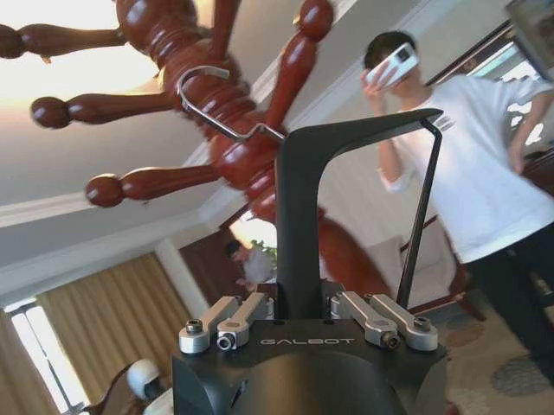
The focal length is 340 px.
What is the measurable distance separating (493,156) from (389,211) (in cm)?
245.2

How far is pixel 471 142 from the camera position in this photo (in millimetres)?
1193

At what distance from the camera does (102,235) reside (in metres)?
3.755

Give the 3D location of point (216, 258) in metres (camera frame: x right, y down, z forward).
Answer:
(-0.836, 0.634, 4.633)

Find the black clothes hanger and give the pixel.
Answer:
(346, 181)

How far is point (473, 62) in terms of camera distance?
2.844 metres

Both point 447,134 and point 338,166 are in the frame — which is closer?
point 447,134

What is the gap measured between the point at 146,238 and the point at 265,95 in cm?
242.9

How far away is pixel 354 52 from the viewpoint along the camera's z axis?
3.127m

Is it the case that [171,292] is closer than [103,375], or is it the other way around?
[103,375]

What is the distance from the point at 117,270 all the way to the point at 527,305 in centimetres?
445.4

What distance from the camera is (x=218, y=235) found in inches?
190.27

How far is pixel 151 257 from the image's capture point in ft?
16.072

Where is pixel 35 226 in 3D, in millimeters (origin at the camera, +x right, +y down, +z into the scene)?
(-1948, 118, 2715)

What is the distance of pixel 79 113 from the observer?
0.309m

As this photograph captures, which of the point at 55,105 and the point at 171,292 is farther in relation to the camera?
the point at 171,292

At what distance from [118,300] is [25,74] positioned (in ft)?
10.842

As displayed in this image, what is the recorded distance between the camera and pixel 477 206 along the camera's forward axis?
3.872 feet
